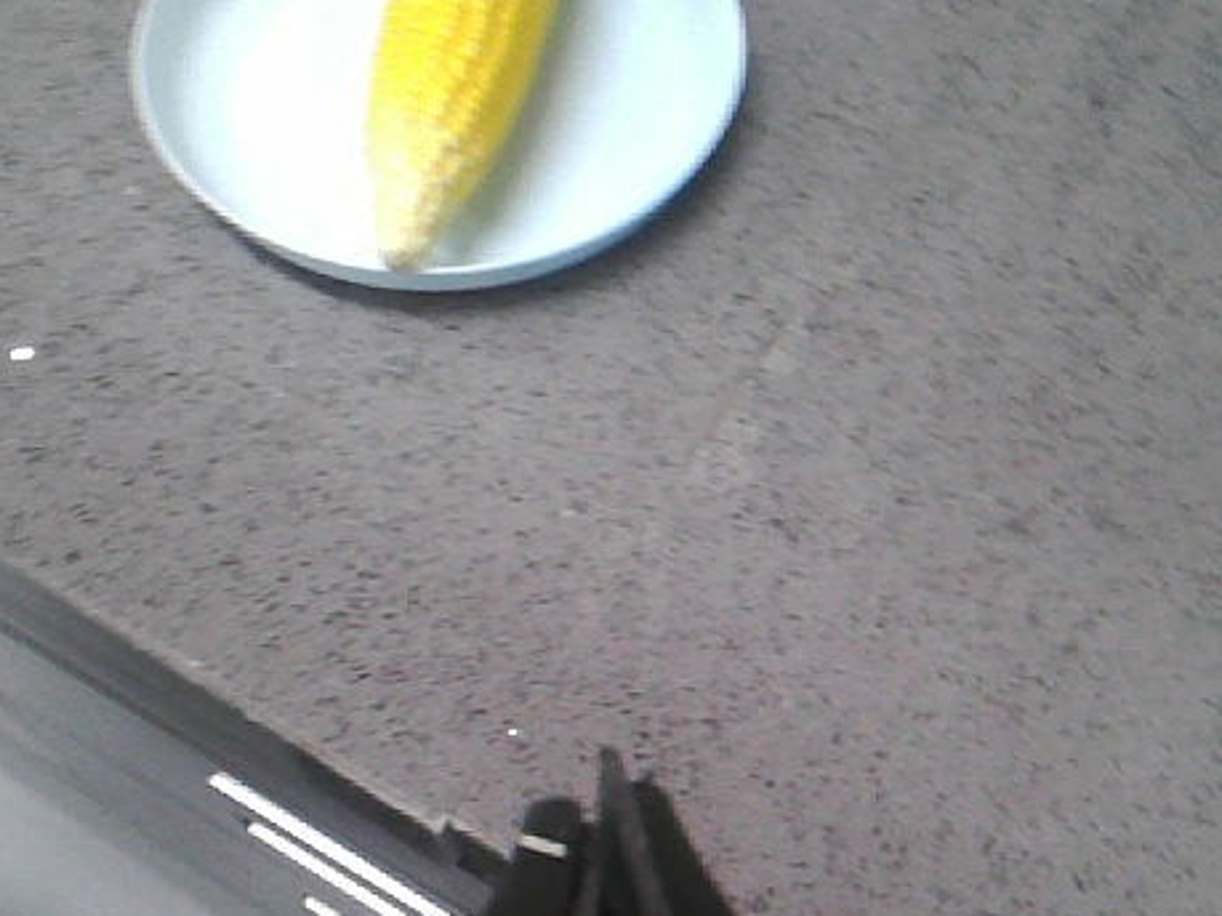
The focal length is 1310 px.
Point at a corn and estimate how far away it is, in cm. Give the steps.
Location: (456, 62)
Opposite edges: (370, 65), (524, 110)
Size in pixels = √((524 - 370)² + (110 - 65)²) = 160 px
Physical size ≈ 4.5 cm
Depth = focal length · physical size / size in pixels = 1310 · 4.5 / 160 = 36.8 cm
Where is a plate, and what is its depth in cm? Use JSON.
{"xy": [645, 113], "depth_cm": 41.1}
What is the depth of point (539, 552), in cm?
34.3
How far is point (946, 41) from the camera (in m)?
0.43
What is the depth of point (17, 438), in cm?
35.6
